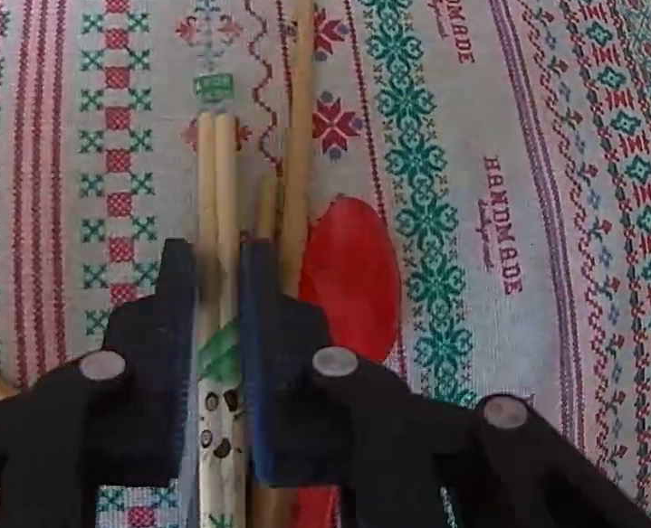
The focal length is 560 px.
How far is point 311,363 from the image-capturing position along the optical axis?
0.087 metres

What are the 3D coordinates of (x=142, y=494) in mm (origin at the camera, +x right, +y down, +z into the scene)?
(-40, 58, 122)

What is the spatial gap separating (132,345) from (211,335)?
0.038m

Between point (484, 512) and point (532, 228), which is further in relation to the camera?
point (532, 228)

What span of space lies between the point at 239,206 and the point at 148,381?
0.063 meters

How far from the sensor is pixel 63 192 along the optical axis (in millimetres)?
123

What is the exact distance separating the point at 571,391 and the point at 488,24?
0.392 ft

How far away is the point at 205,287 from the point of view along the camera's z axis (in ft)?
0.424

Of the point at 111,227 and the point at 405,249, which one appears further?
the point at 405,249

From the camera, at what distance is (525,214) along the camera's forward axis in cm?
16.1

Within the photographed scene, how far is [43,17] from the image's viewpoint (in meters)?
0.124

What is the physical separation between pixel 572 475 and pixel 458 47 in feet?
0.439

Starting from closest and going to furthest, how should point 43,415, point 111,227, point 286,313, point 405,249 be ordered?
1. point 43,415
2. point 286,313
3. point 111,227
4. point 405,249

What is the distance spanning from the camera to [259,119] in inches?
5.51

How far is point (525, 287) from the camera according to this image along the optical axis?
15.8cm

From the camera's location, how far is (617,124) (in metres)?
0.180

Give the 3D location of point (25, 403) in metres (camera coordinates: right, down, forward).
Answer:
(-0.041, 0.023, 0.071)

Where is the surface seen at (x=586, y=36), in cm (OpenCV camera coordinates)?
(10.1, -7.6, 18.0)

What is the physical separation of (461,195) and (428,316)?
1.38 inches

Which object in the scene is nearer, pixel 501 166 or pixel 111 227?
pixel 111 227

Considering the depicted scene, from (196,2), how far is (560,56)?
12.6 centimetres

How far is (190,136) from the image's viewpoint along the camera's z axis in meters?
0.134

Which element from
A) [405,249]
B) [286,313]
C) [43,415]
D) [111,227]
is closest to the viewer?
[43,415]
